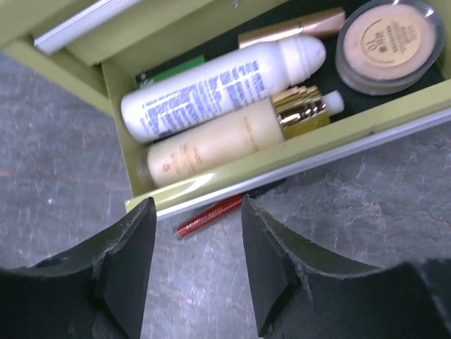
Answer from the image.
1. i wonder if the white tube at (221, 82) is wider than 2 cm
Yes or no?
Yes.
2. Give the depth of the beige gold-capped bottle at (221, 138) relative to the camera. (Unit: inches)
8.5
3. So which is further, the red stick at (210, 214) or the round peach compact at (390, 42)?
red stick
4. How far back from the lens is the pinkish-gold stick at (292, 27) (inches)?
9.0
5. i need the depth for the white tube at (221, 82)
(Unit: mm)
221
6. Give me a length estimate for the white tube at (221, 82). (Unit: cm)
15.7
